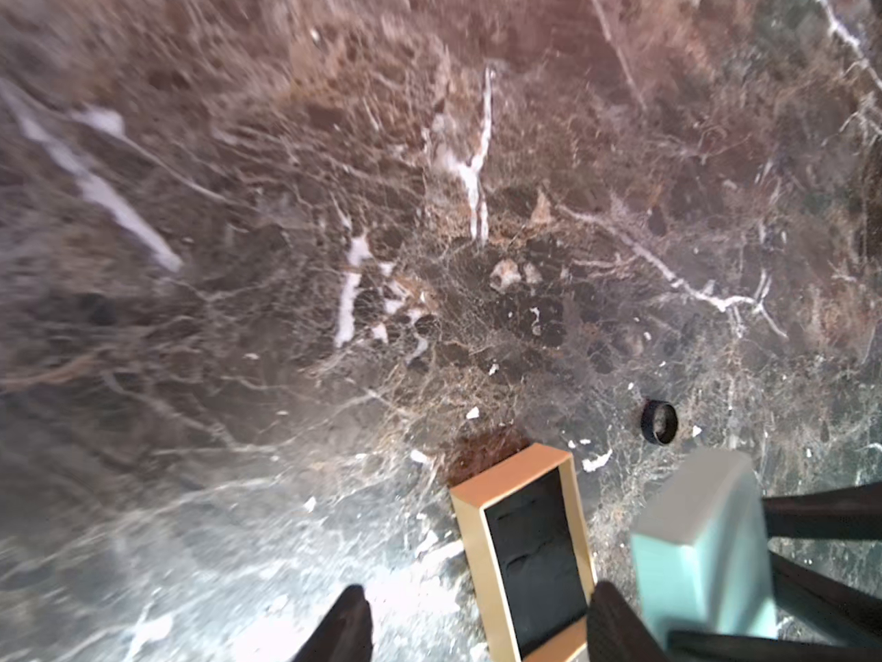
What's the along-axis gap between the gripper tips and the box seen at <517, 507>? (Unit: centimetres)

8.1

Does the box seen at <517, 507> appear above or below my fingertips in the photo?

above

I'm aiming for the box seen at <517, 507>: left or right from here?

right

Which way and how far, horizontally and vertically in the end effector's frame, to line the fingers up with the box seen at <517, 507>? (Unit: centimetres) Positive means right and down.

(1.7, 5.5)

